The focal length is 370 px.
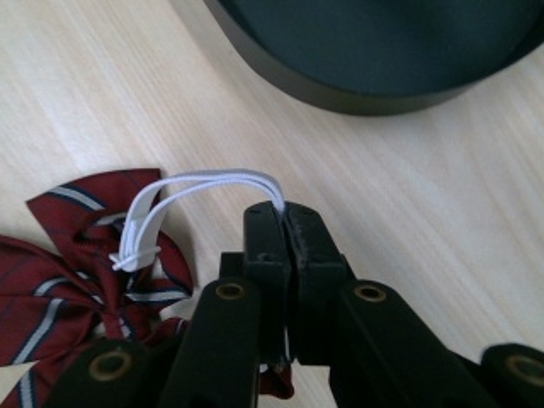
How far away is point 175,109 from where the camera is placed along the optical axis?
0.539ft

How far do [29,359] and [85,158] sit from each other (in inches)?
3.65

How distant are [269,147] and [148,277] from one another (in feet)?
0.259

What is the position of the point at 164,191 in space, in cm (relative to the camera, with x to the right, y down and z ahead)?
(-4.9, -0.6, 16.2)

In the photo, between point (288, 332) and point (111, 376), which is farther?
point (288, 332)

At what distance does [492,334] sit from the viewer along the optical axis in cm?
16.7

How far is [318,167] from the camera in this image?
0.166 meters

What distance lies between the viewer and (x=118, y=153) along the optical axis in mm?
163

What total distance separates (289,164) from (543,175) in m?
0.109

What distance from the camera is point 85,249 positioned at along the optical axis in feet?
0.496

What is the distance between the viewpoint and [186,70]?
0.165 m

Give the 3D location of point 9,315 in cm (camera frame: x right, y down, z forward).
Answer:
(-11.7, 5.0, 15.4)

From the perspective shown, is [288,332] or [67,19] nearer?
[288,332]

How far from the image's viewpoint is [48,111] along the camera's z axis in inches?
6.37

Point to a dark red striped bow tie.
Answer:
(43, 272)

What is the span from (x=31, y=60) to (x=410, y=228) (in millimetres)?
189

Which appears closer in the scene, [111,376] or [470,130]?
[111,376]

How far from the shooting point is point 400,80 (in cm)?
16.5
